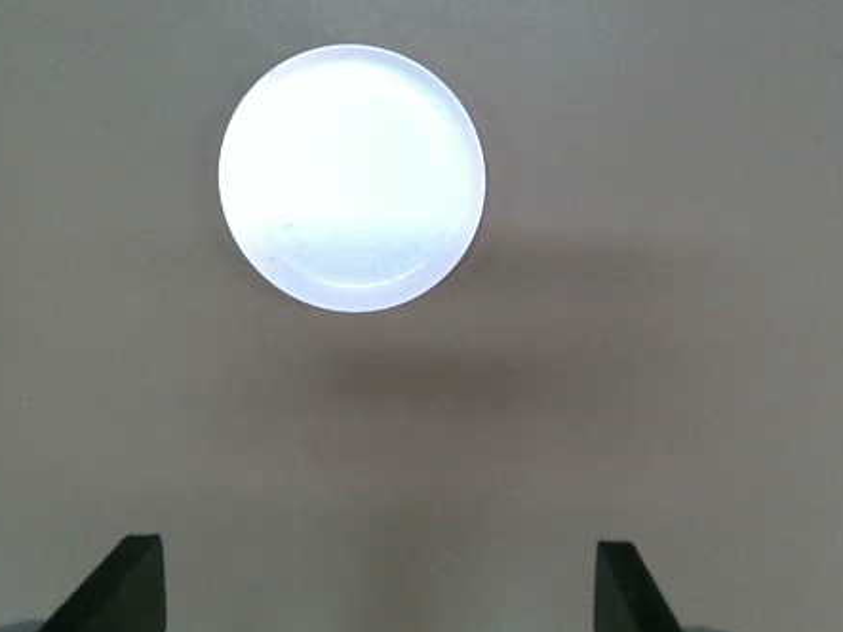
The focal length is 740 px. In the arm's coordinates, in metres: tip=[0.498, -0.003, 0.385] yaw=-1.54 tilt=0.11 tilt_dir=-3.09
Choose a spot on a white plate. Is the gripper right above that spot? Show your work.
White plate: at (351, 164)
Going straight down, the gripper lands at: (413, 257)
Error right in the image ≈ -0.042 m
Error up in the image ≈ 0.066 m
Image right, in the arm's axes = (cos(yaw), sin(yaw)) = (cos(-1.54), sin(-1.54)) = (0.031, -1.000)
Image up, in the arm's axes = (-sin(yaw), cos(yaw)) = (1.000, 0.031)
Move = error right * image right + error up * image up = -0.042 * (0.031, -1.000) + 0.066 * (1.000, 0.031) = (0.065, 0.044) m
Goal = tip + move = (0.498, -0.003) + (0.065, 0.044) = (0.563, 0.041) m
Length of the move = sqrt(0.065^2 + 0.044^2) = 0.078 m
Lined up (within 0.02 m)? 0.078 >= 0.02, so no
